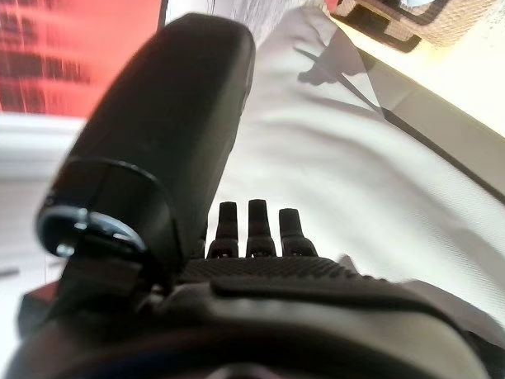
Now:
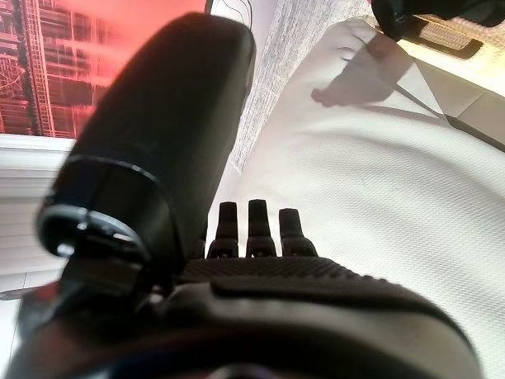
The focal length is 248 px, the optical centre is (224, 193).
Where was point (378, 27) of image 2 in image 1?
[330, 17]
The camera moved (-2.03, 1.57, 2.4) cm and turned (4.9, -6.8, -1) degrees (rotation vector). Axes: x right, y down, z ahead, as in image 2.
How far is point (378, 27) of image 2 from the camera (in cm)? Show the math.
In image 1: (330, 17)
Lens distortion: small
Without the rotation = (330, 17) rotated by (-4.9, 6.8, 1) degrees = (363, 40)
Disparity in x = 363 - 378 = -15 px
Pixels from centre = 363 - 224 = 139 px
Depth = (focal length * move right - pixels from centre * move ahead) / disparity = (248 * (-2.03) - 139 * 2.4) / (-15) = (-503.44 - 333.6) / (-15) = -837.04 / (-15) = 55.8 cm
